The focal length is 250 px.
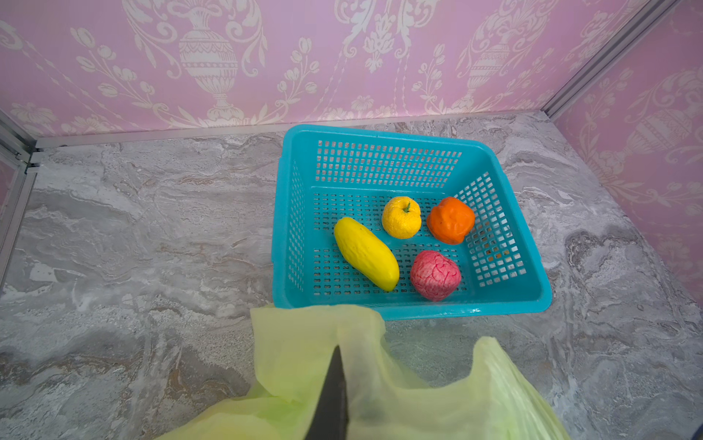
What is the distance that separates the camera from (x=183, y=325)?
1.052 ft

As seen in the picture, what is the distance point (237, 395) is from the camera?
0.981 feet

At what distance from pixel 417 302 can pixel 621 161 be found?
2.203 feet

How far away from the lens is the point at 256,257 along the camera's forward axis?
37.7 cm

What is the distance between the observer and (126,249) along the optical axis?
0.348 meters

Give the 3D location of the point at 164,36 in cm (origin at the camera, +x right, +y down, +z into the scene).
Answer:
(-26.2, -23.9, 35.1)

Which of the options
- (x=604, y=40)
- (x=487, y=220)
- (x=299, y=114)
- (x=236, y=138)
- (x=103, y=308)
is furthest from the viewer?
(x=604, y=40)

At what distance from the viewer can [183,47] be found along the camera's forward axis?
368 mm

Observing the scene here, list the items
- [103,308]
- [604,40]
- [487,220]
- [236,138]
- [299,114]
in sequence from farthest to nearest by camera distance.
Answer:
[604,40] → [299,114] → [236,138] → [487,220] → [103,308]

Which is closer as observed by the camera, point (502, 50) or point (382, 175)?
point (382, 175)

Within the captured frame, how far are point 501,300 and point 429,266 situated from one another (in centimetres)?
12.2

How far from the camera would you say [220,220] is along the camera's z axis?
1.288 feet

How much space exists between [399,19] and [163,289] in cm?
53.1

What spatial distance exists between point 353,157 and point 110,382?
412mm

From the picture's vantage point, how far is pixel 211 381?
0.985 ft

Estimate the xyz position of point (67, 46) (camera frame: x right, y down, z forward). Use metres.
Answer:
(-0.379, -0.213, 0.331)

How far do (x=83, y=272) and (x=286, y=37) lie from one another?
0.425 meters

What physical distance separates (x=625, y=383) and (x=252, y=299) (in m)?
0.595

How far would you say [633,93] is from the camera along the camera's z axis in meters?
0.579

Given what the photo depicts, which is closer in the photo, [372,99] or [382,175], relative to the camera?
[382,175]

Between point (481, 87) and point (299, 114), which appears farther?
point (481, 87)

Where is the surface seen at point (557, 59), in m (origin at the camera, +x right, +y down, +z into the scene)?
(0.497, -0.348, 0.586)

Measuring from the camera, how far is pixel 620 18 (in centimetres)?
53.7
